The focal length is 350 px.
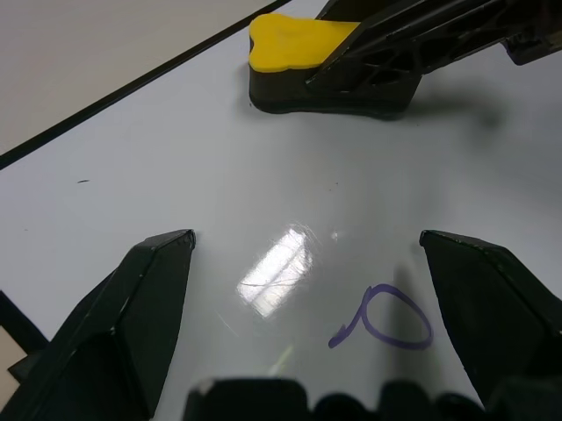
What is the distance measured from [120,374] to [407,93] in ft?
0.411

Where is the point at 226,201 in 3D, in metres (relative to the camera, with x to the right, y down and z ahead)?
(-0.019, -0.004, 0.119)

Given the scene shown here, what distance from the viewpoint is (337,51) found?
11.4 centimetres

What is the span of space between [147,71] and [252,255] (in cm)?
9.8

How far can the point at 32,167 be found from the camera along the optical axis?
11.7cm

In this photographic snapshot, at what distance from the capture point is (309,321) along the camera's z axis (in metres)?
0.101

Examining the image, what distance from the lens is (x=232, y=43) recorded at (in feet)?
0.532

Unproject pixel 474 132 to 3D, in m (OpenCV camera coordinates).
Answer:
(0.083, -0.034, 0.146)

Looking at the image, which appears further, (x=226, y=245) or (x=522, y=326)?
(x=226, y=245)

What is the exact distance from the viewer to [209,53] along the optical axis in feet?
0.515

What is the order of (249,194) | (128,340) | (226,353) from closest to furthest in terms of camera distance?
1. (128,340)
2. (226,353)
3. (249,194)

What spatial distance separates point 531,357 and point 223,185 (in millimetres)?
96

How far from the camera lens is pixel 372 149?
0.139m

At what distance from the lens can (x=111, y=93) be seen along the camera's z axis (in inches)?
5.49

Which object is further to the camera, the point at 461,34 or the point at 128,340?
the point at 461,34

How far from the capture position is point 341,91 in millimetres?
127

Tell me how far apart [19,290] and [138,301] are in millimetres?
55
